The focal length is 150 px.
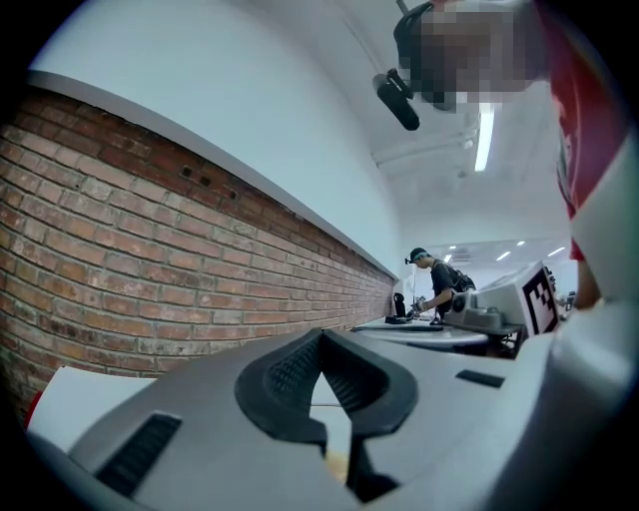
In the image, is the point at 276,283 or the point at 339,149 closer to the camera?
the point at 276,283

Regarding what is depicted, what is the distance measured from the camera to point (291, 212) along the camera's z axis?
0.80 meters

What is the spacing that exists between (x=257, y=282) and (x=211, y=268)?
0.20 metres

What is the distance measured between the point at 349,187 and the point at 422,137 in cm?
184.2

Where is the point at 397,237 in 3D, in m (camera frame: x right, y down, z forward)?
(1.531, -0.375, 2.736)

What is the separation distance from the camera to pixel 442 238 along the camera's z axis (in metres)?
2.58

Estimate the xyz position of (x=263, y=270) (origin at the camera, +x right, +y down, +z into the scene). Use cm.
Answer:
(-25.0, 6.6, 65.2)

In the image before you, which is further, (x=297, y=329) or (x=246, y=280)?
(x=297, y=329)

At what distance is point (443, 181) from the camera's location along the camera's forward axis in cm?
218.8

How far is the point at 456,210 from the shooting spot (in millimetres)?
2447

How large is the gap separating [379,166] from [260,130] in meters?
1.99

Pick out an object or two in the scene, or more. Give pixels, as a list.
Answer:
- person (438,281)
- brick wall (150,268)

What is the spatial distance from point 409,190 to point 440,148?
52.16 inches

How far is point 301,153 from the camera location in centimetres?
67.8

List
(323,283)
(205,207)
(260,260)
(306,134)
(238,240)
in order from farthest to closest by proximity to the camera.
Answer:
(323,283) > (306,134) > (260,260) > (238,240) > (205,207)

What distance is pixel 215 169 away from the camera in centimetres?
48.3

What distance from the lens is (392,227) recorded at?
7.755 ft

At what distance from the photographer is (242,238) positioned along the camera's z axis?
58.2cm
